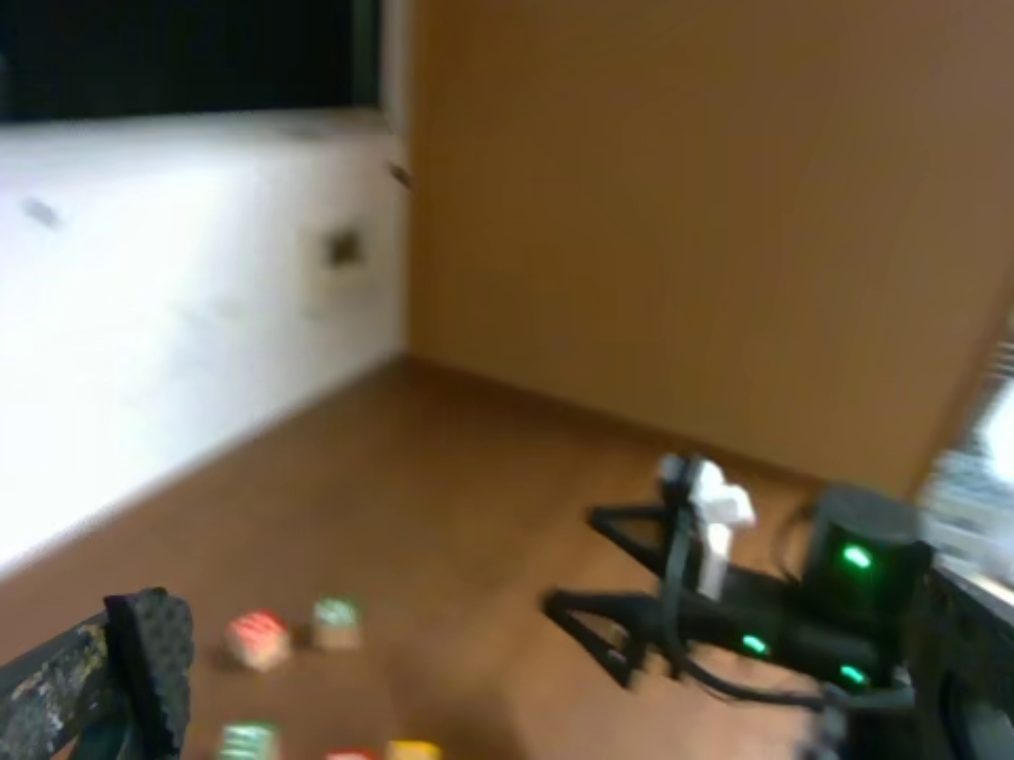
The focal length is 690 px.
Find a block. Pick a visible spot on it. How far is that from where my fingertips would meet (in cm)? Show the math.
Where the fingertips would meet: at (519, 625), depth ≈ 9.5 cm
Block: at (258, 634), depth ≈ 58.7 cm
Ahead = object depth − fingertip depth = 58.7 − 9.5 = 49.2 cm
Right of the fingertips ≈ -22.9 cm
Down from the fingertips ≈ 18.3 cm
Total distance = √(ahead² + right² + down²) = √(49.2² + (-22.9)² + 18.3²) = 57.3 cm
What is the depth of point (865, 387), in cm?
92.3
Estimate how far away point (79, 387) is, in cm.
67.6
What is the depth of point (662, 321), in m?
1.007
